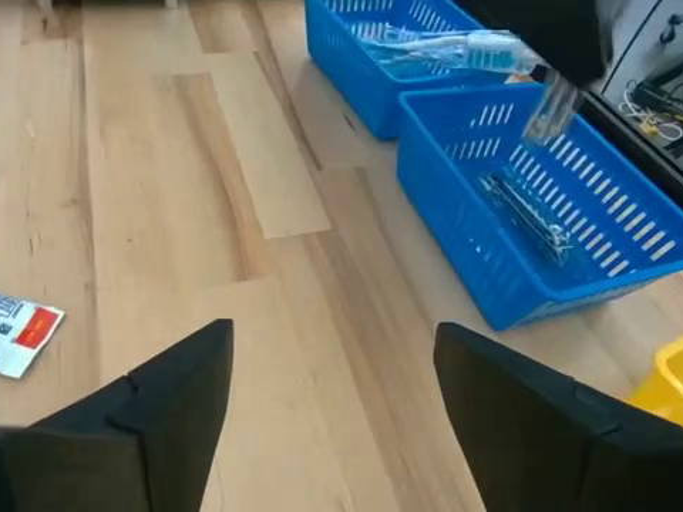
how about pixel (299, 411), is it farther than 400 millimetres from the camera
No
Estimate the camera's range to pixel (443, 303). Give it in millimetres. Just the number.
261
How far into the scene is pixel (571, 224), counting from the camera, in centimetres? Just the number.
30.6
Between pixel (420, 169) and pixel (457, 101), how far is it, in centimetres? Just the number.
5.5
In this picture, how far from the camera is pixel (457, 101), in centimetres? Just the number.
30.0
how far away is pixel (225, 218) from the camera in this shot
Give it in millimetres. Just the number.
270
